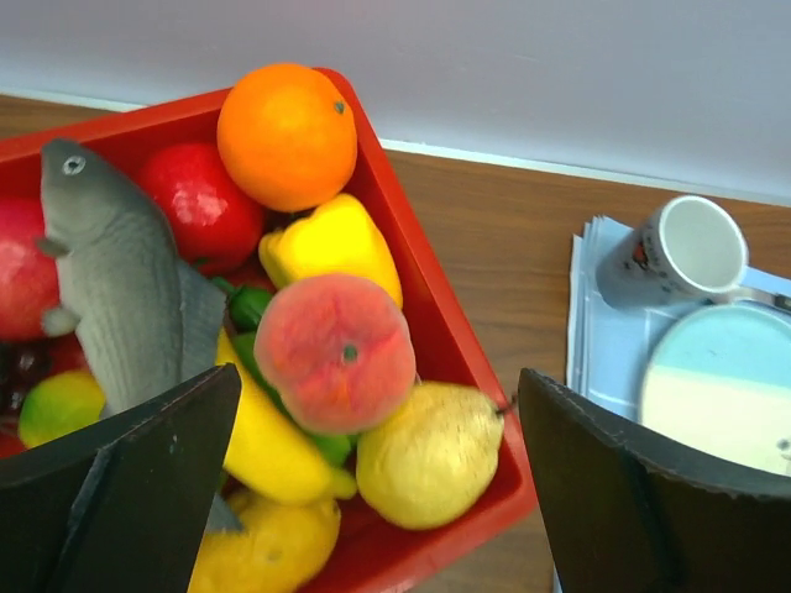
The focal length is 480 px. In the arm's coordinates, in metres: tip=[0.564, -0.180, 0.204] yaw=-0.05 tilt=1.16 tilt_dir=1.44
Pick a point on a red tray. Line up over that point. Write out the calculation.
Red tray: at (377, 556)
Spot straight below the gripper: (351, 404)
Gap right in the image ≈ 0.023 m
Gap up in the image ≈ -0.074 m
Image right, in the arm's axes = (cos(yaw), sin(yaw)) = (cos(-0.05), sin(-0.05)) = (0.999, -0.050)
Image up, in the arm's axes = (-sin(yaw), cos(yaw)) = (0.050, 0.999)
Move = gap right × image right + gap up × image up = 0.023 × (0.999, -0.050) + (-0.074) × (0.050, 0.999) = (0.019, -0.075) m
Target = tip + move = (0.564, -0.180) + (0.019, -0.075) = (0.583, -0.255) m
Length of the move = √(0.019² + (-0.075)²) = 0.077 m
Lined up before the move (within 0.02 m)? 0.077 ≥ 0.02, so no
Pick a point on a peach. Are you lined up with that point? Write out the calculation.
Peach: at (334, 349)
Spot straight below the gripper: (351, 404)
Gap right in the image ≈ -0.009 m
Gap up in the image ≈ 0.024 m
Image right, in the arm's axes = (cos(yaw), sin(yaw)) = (cos(-0.05), sin(-0.05)) = (0.999, -0.050)
Image up, in the arm's axes = (-sin(yaw), cos(yaw)) = (0.050, 0.999)
Move = gap right × image right + gap up × image up = -0.009 × (0.999, -0.050) + 0.024 × (0.050, 0.999) = (-0.008, 0.024) m
Target = tip + move = (0.564, -0.180) + (-0.008, 0.024) = (0.556, -0.156) m
Length of the move = √((-0.008)² + 0.024²) = 0.025 m
Lined up (within 0.02 m)? 0.025 ≥ 0.02, so no
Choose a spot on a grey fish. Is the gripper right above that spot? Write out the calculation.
Grey fish: at (143, 315)
Spot straight below the gripper: (351, 404)
Gap right in the image ≈ -0.097 m
Gap up in the image ≈ 0.039 m
Image right, in the arm's axes = (cos(yaw), sin(yaw)) = (cos(-0.05), sin(-0.05)) = (0.999, -0.050)
Image up, in the arm's axes = (-sin(yaw), cos(yaw)) = (0.050, 0.999)
Move = gap right × image right + gap up × image up = -0.097 × (0.999, -0.050) + 0.039 × (0.050, 0.999) = (-0.095, 0.044) m
Target = tip + move = (0.564, -0.180) + (-0.095, 0.044) = (0.469, -0.136) m
Length of the move = √((-0.095)² + 0.044²) = 0.105 m
Lined up (within 0.02 m)? 0.105 ≥ 0.02, so no
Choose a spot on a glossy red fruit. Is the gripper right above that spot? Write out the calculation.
Glossy red fruit: at (215, 221)
Spot straight below the gripper: (351, 404)
Gap right in the image ≈ -0.075 m
Gap up in the image ≈ 0.101 m
Image right, in the arm's axes = (cos(yaw), sin(yaw)) = (cos(-0.05), sin(-0.05)) = (0.999, -0.050)
Image up, in the arm's axes = (-sin(yaw), cos(yaw)) = (0.050, 0.999)
Move = gap right × image right + gap up × image up = -0.075 × (0.999, -0.050) + 0.101 × (0.050, 0.999) = (-0.070, 0.105) m
Target = tip + move = (0.564, -0.180) + (-0.070, 0.105) = (0.494, -0.075) m
Length of the move = √((-0.070)² + 0.105²) = 0.126 m
Lined up (within 0.02 m)? 0.126 ≥ 0.02, so no
